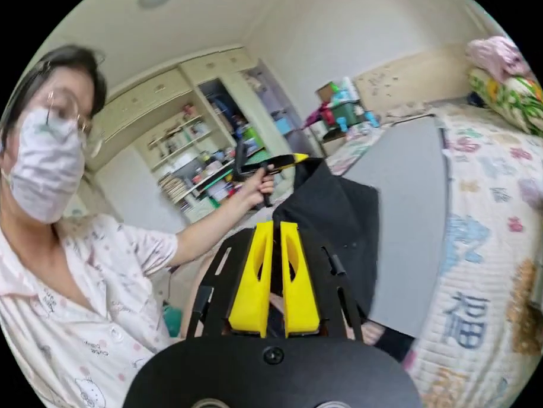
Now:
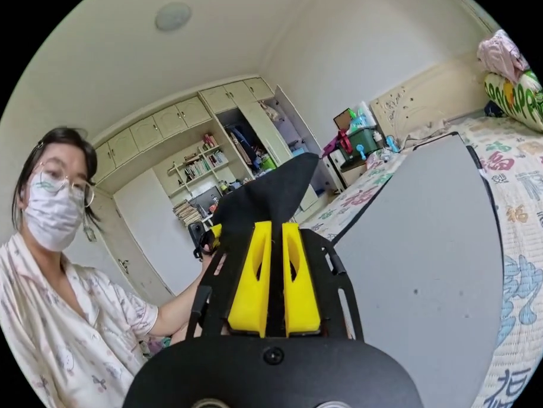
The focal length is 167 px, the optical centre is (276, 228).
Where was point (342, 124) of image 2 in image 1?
[324, 97]
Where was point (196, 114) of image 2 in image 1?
[176, 86]
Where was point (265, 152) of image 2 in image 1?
[247, 122]
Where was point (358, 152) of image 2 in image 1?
[338, 125]
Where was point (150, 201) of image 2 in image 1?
[132, 177]
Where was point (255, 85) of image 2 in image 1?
[237, 56]
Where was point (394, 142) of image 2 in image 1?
[374, 117]
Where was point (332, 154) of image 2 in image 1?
[313, 125]
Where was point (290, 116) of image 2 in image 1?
[273, 86]
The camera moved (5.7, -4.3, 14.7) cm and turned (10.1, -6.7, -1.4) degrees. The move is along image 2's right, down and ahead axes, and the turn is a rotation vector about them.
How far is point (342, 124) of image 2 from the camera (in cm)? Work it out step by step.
In image 1: (324, 97)
Lens distortion: too large to triangulate
Depth by eye ≈ 286.5 cm
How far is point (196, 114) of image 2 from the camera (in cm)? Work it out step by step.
In image 1: (176, 86)
Lens distortion: too large to triangulate
Depth by eye ≈ 308.8 cm
